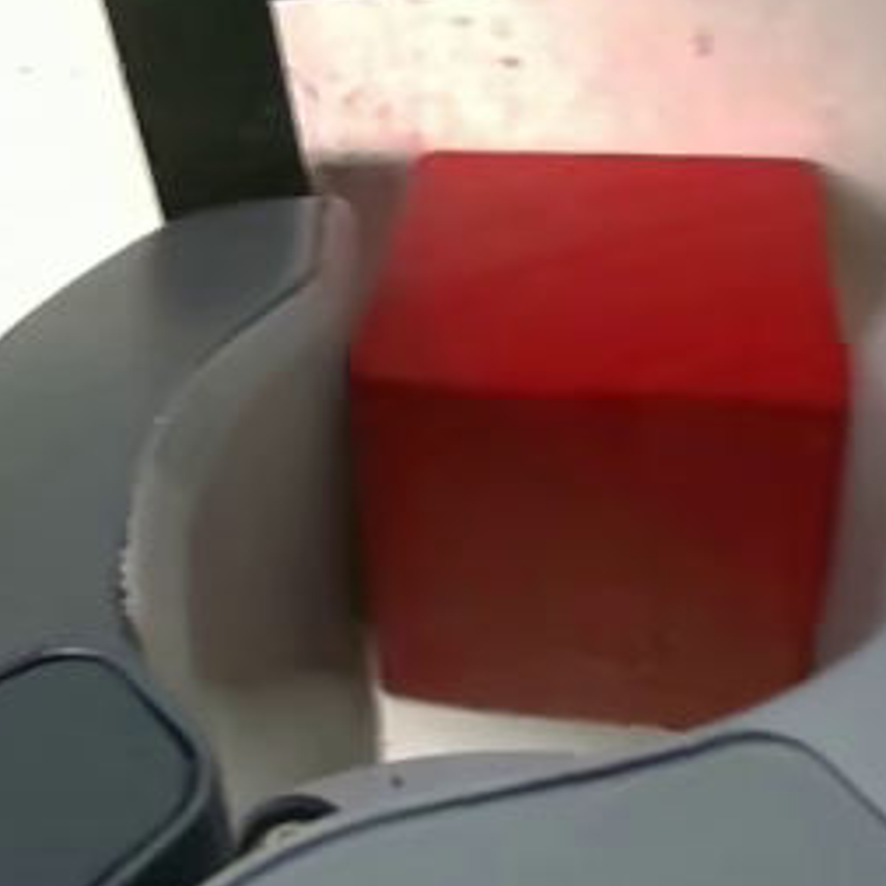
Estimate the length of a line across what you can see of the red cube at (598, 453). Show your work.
True size ≈ 5.4 cm
Opposite edges: (593, 717), (605, 157)
Size in pixels = √((605 - 593)² + (717 - 157)²) = 560 px
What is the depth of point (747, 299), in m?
0.116
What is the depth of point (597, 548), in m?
0.118
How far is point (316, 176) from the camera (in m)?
0.149
